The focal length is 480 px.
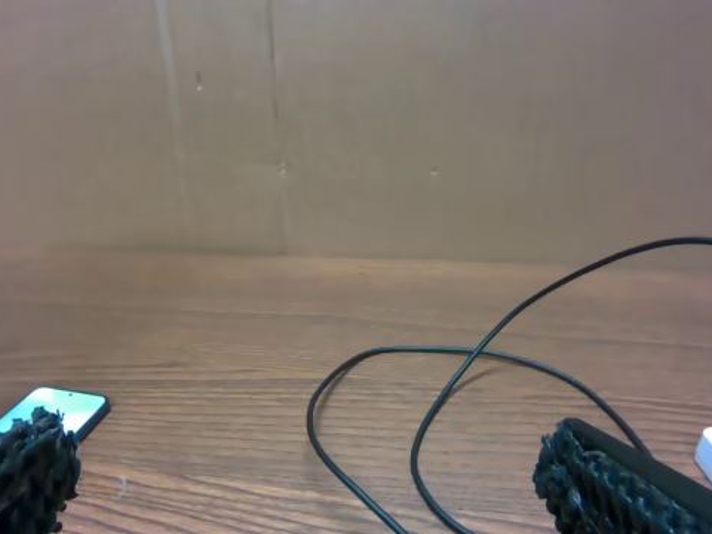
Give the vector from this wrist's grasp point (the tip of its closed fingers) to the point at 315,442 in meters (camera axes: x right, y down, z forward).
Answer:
(-0.022, 0.090, 0.245)

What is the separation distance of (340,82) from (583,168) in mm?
296

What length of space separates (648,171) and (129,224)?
0.664 meters

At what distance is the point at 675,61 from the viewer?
20.23 inches

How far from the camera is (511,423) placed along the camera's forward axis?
14.17 inches

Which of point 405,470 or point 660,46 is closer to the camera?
point 405,470

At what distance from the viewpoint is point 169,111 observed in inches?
23.74

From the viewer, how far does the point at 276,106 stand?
0.583 meters

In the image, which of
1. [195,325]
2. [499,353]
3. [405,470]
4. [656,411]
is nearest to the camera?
[405,470]

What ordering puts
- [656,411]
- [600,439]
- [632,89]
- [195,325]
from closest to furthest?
[600,439] < [656,411] < [195,325] < [632,89]

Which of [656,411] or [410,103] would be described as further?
[410,103]

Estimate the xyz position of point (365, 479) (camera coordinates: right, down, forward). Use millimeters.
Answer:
(6, 139, 314)

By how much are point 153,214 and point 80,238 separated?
134 millimetres

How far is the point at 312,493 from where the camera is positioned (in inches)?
11.98

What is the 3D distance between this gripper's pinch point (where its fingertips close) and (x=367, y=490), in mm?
239

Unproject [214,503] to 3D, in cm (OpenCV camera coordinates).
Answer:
(-9.0, 14.9, 29.7)

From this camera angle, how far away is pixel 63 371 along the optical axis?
1.377 feet

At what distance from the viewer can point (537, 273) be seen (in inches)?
22.97

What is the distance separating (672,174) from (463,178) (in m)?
0.223

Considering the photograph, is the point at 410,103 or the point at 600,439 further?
the point at 410,103

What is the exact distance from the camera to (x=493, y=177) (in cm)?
58.3

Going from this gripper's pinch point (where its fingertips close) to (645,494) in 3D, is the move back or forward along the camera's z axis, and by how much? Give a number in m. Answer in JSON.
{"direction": "back", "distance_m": 0.024}

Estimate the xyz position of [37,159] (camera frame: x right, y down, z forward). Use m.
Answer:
(-0.457, -0.155, 0.652)

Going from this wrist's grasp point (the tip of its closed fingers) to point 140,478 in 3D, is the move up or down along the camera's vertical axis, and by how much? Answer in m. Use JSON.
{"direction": "down", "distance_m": 0.109}

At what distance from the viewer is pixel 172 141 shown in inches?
24.29

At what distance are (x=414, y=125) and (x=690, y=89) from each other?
0.928 ft

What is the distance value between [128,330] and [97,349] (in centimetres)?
3.8
